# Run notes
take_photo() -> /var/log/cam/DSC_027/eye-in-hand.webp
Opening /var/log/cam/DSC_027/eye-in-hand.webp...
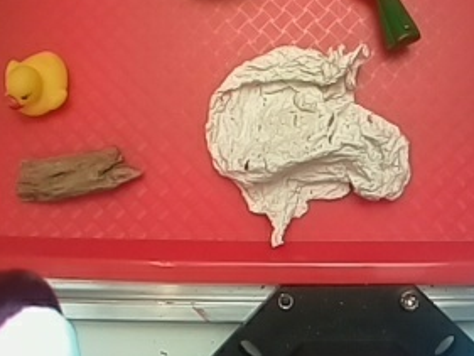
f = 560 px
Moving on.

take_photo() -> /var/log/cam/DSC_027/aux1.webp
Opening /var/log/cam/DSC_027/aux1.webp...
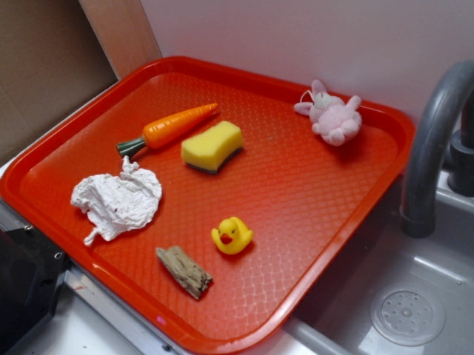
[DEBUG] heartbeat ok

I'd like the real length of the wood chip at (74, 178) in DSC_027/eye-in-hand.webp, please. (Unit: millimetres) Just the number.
62
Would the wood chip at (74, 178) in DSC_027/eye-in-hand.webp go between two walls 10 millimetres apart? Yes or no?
No
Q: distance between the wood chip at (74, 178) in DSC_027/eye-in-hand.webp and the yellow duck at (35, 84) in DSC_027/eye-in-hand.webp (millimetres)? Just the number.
53
